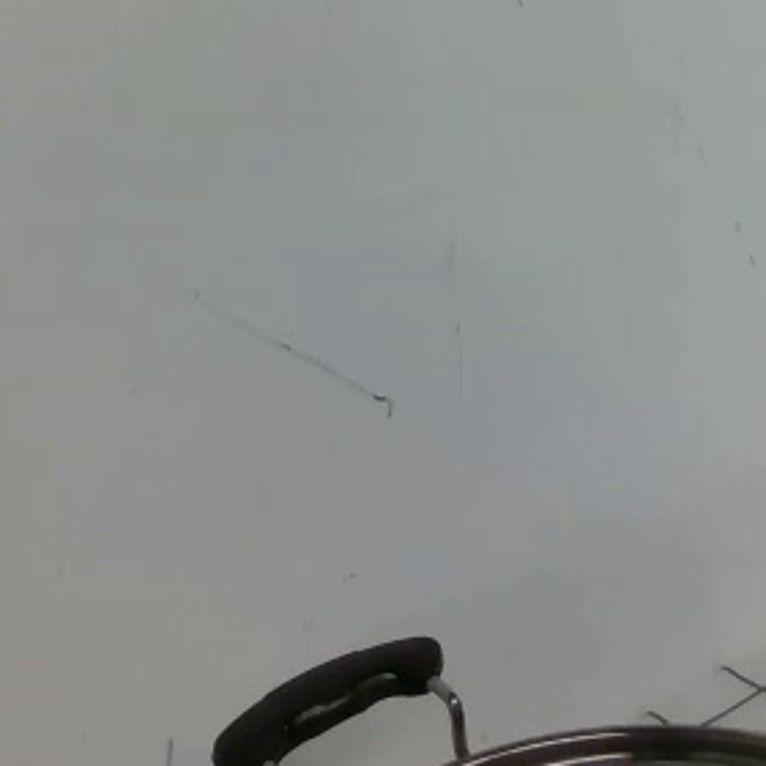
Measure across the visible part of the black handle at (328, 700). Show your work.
Physical size: about 8.2 cm
Edges: (214, 758), (439, 645)
Size in the image = sqrt((439 - 214)^2 + (758 - 645)^2) = 252 px
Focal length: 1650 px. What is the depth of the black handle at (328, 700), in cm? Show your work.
Distance = focal length * physical size / size in the image = 1650 * 8.2 / 252 = 53.7 cm
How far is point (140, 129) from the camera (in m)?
0.563
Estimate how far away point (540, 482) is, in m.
0.695
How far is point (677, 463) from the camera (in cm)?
73.8
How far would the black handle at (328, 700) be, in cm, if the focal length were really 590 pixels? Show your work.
Distance = focal length * physical size / size in the image = 590 * 8.2 / 252 = 19.2 cm
